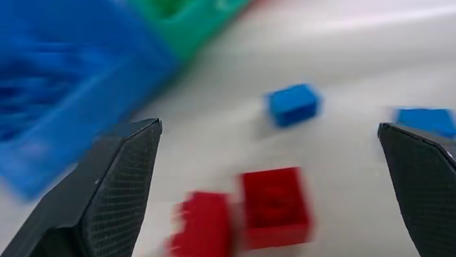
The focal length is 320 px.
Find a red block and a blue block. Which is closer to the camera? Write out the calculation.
Red block: pixel (278, 220), depth ≈ 15.3 cm
Blue block: pixel (294, 104), depth ≈ 21.8 cm
Depths: 15.3 < 21.8
Closer to the camera: red block
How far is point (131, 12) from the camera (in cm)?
21.1
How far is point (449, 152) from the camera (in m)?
0.07
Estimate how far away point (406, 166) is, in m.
0.09
